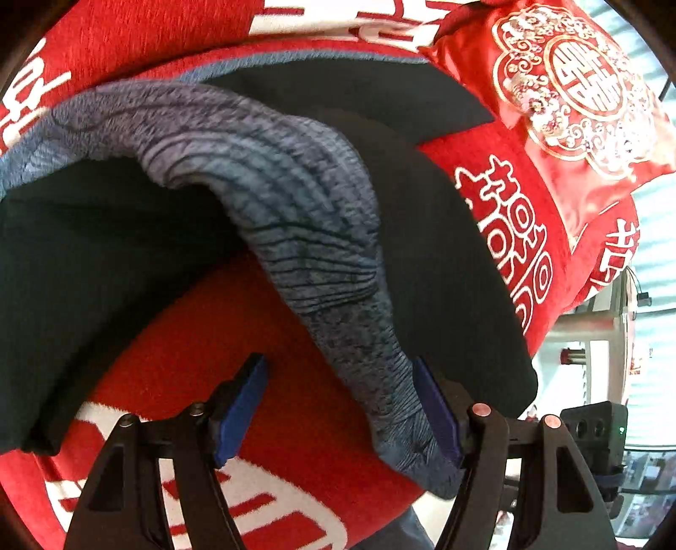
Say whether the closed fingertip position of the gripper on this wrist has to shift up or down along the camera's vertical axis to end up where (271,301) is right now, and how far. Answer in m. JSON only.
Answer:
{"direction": "up", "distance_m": 0.027}

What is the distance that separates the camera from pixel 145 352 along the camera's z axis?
112 millimetres

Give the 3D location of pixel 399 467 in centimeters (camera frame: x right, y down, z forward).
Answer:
(3.9, 11.7, 13.8)

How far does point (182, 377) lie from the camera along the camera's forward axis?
0.12m

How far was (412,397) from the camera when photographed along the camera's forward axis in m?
0.13

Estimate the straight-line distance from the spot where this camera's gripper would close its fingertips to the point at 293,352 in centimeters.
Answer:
2.9

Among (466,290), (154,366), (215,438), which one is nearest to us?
(215,438)

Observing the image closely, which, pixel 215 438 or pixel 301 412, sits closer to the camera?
pixel 215 438

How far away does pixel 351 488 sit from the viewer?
140 mm

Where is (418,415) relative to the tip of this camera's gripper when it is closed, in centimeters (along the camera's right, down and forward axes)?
(4.6, 4.0, 0.5)

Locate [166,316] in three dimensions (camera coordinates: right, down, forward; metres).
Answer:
(-0.096, 0.016, 0.120)

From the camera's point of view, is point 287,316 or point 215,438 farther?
point 287,316

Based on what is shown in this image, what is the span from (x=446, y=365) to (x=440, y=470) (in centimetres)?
7.3

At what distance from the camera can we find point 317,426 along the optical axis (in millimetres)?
139

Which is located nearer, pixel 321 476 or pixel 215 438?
pixel 215 438

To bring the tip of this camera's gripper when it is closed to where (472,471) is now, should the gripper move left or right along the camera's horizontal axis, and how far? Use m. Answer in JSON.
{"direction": "right", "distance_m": 0.033}

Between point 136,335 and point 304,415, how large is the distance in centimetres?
10.8

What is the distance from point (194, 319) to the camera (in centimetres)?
12.6

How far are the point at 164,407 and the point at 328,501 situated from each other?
12.2cm

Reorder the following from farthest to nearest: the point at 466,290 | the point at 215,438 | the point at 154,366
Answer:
the point at 466,290
the point at 154,366
the point at 215,438

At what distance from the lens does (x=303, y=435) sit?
13.6 centimetres

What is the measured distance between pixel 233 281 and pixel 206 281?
0.02 metres

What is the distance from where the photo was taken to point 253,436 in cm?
12.6

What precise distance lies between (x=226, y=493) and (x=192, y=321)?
0.11 meters

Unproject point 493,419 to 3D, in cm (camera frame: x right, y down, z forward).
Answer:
(4.8, 4.1, 6.3)

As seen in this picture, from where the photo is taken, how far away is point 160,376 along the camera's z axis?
11.4cm

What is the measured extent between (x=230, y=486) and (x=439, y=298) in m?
0.17
